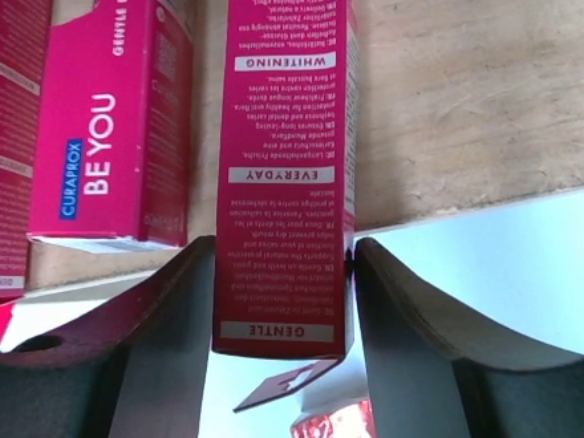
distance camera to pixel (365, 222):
0.159 m
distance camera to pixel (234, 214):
0.127 m
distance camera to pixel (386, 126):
0.161 m
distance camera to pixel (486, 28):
0.158 m
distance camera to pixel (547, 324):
0.343 m
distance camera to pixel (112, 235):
0.135 m
